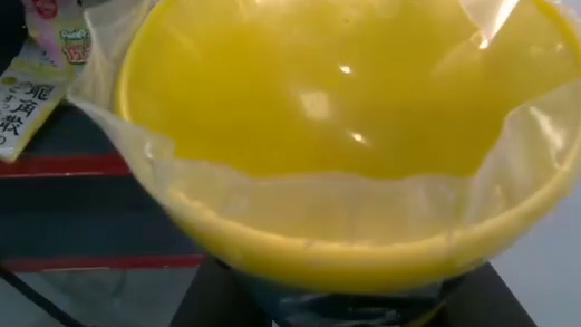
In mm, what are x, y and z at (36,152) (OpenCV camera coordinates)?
(-414, -18, 609)

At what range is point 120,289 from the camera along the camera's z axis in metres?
0.990

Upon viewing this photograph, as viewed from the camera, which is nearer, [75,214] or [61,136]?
[61,136]

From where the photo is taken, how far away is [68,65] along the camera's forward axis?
0.560 m

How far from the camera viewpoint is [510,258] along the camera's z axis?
1.096m

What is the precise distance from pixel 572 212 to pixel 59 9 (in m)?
1.451

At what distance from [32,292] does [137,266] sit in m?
0.271

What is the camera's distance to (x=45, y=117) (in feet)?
2.026

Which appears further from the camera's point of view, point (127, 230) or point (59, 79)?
point (127, 230)

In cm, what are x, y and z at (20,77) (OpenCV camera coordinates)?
(-47.0, -14.9, 65.6)

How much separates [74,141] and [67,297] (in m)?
0.584

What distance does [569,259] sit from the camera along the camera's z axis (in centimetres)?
110.1

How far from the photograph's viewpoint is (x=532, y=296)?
104.2 cm

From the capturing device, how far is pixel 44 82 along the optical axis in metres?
0.650

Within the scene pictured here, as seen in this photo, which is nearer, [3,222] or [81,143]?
[81,143]

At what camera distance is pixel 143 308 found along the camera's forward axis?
3.183 feet

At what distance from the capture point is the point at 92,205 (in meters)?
0.975

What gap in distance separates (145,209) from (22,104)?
41.1 centimetres

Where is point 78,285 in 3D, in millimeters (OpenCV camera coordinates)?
(-570, 328, 993)

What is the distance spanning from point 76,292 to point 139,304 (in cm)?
17.4

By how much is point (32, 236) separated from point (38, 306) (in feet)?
0.587
